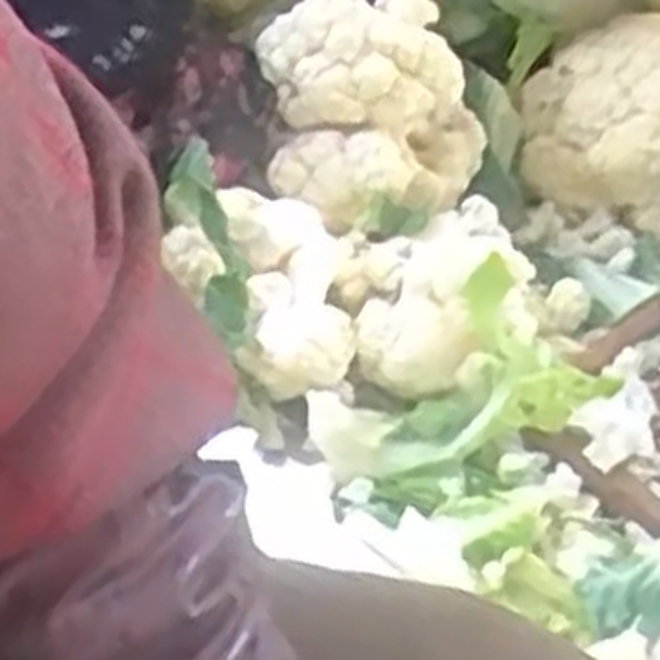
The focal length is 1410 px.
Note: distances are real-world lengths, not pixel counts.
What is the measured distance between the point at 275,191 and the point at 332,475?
151 mm

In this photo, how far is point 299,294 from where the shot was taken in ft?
2.130

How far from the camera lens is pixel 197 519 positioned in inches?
12.75

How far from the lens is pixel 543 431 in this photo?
2.080ft

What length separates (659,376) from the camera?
68.5 cm

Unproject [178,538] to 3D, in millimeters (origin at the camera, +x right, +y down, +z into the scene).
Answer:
(-34, 47, 320)

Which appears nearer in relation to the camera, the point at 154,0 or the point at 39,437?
the point at 39,437

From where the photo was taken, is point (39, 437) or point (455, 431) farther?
point (455, 431)

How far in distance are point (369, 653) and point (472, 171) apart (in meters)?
0.386

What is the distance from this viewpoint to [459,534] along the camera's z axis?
0.591 metres

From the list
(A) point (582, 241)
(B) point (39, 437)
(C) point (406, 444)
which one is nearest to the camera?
(B) point (39, 437)

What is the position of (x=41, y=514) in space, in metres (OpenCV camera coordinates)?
(-0.061, 0.039, 0.298)

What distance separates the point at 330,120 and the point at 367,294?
0.088m

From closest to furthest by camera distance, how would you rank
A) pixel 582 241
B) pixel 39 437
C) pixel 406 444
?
1. pixel 39 437
2. pixel 406 444
3. pixel 582 241

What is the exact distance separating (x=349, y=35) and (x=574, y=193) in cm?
15.9

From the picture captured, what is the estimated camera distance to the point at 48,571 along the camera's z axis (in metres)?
0.302

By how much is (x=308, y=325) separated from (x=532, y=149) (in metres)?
0.188

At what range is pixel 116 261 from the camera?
0.316 m

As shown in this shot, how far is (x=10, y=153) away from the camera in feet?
0.908

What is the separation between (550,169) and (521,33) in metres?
0.075

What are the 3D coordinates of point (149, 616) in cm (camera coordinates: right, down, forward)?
(-4.0, 6.3, 31.2)

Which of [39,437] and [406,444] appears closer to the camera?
[39,437]

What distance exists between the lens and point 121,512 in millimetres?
312
